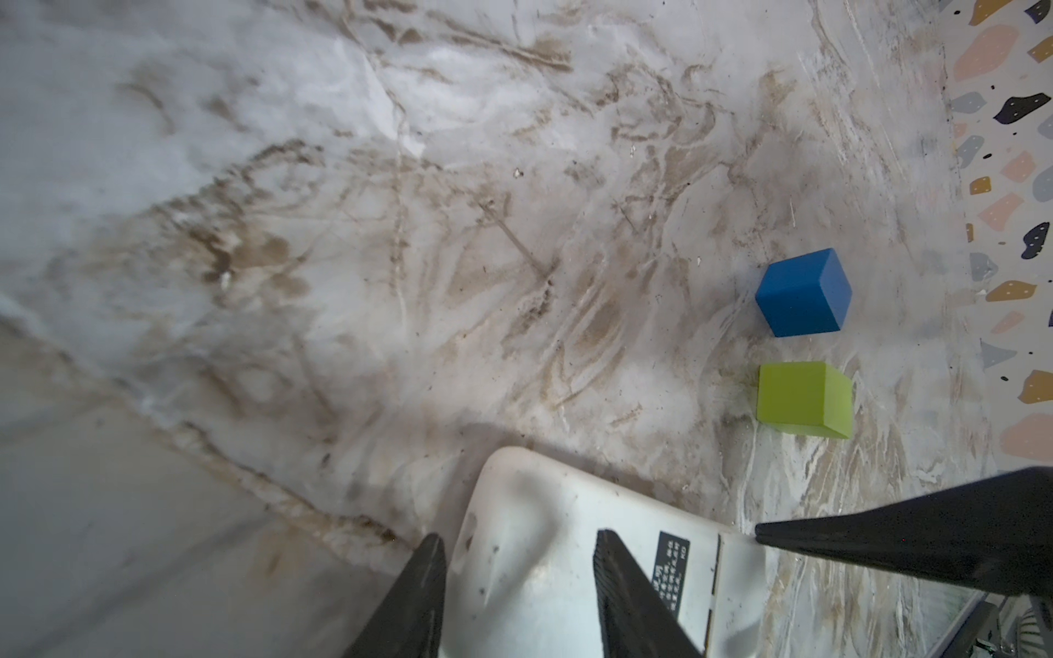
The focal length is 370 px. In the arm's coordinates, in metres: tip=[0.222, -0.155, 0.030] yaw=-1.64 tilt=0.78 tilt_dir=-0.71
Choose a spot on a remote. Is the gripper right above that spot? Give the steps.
Remote: at (535, 593)
Where the gripper would land: (503, 551)
Error right in the picture ≈ 0.009 m
Error up in the picture ≈ -0.012 m
Picture right, in the arm's axes = (cos(yaw), sin(yaw)) = (cos(-1.64), sin(-1.64)) = (-0.069, -0.998)
Picture up, in the arm's axes = (-sin(yaw), cos(yaw)) = (0.998, -0.069)
Move = error right * picture right + error up * picture up = 0.009 * (-0.069, -0.998) + (-0.012) * (0.998, -0.069) = (-0.013, -0.008) m
Target = tip + move = (0.222, -0.155) + (-0.013, -0.008) = (0.209, -0.163) m
Distance to move = sqrt((-0.013)^2 + (-0.008)^2) = 0.015 m
Lined up (within 0.02 m)? 0.015 < 0.02, so yes
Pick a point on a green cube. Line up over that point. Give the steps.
Green cube: at (804, 399)
Where the gripper would land: (503, 551)
Error right in the picture ≈ 0.161 m
Error up in the picture ≈ 0.037 m
Picture right, in the arm's axes = (cos(yaw), sin(yaw)) = (cos(-1.64), sin(-1.64)) = (-0.069, -0.998)
Picture up, in the arm's axes = (-sin(yaw), cos(yaw)) = (0.998, -0.069)
Move = error right * picture right + error up * picture up = 0.161 * (-0.069, -0.998) + 0.037 * (0.998, -0.069) = (0.026, -0.163) m
Target = tip + move = (0.222, -0.155) + (0.026, -0.163) = (0.248, -0.318) m
Distance to move = sqrt(0.026^2 + (-0.163)^2) = 0.165 m
Lined up to begin with (within 0.02 m)? 0.165 >= 0.02, so no
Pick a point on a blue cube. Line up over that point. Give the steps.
Blue cube: at (804, 294)
Where the gripper would land: (503, 551)
Error right in the picture ≈ 0.166 m
Error up in the picture ≈ 0.087 m
Picture right, in the arm's axes = (cos(yaw), sin(yaw)) = (cos(-1.64), sin(-1.64)) = (-0.069, -0.998)
Picture up, in the arm's axes = (-sin(yaw), cos(yaw)) = (0.998, -0.069)
Move = error right * picture right + error up * picture up = 0.166 * (-0.069, -0.998) + 0.087 * (0.998, -0.069) = (0.075, -0.172) m
Target = tip + move = (0.222, -0.155) + (0.075, -0.172) = (0.297, -0.327) m
Distance to move = sqrt(0.075^2 + (-0.172)^2) = 0.188 m
Lined up to begin with (within 0.02 m)? 0.188 >= 0.02, so no
